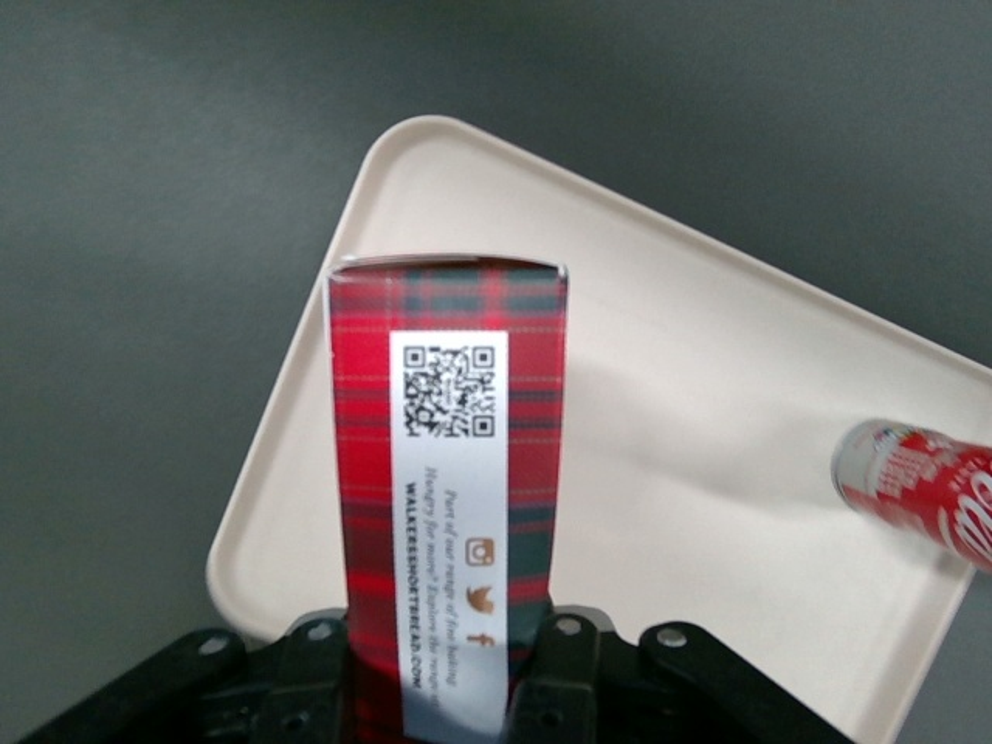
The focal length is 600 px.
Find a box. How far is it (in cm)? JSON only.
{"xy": [447, 467], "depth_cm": 10.2}
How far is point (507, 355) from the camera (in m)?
0.099
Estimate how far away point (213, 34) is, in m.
0.279
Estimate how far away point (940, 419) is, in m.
0.327
